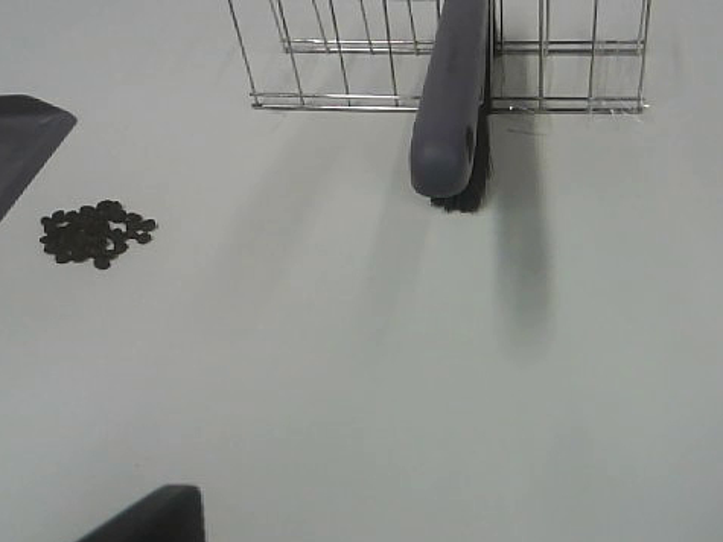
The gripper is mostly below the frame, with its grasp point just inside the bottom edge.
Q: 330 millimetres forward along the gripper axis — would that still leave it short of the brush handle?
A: nope
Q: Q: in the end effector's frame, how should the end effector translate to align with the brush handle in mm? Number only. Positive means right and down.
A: -8, -38
